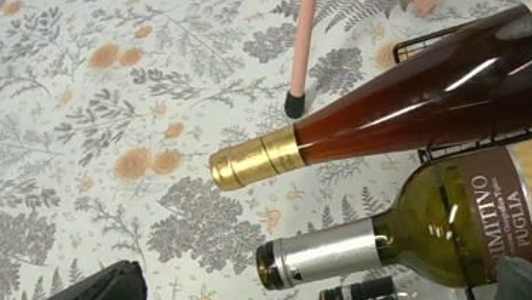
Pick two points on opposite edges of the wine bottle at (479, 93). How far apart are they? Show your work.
Real size: about 6.5 cm
Edge pixels: (457, 30), (492, 131)
Apparent size = sqrt((492 - 457)^2 + (131 - 30)^2) = 107 px
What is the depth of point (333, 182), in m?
0.555
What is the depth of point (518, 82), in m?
0.355
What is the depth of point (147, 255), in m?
0.570
